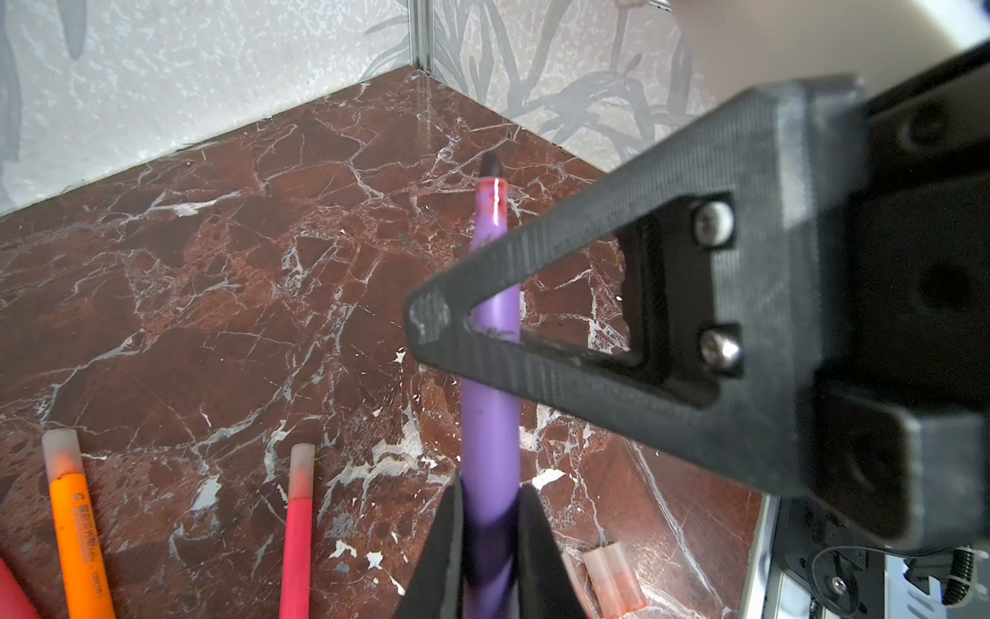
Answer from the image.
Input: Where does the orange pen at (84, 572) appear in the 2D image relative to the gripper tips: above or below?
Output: Below.
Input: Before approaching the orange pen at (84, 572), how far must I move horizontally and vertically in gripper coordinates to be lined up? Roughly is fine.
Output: 24 cm to the left; 13 cm down.
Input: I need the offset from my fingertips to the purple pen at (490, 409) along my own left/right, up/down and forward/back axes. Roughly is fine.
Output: 0 cm to the left; 3 cm up; 0 cm forward.
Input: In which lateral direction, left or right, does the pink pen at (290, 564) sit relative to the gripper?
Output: Left.
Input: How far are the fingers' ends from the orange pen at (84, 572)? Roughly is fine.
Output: 27 cm.
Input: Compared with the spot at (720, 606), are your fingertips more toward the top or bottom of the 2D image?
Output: Top.
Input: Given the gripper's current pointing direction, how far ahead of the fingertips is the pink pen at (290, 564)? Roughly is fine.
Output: 7 cm.
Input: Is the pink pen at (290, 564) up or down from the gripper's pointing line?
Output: Down.
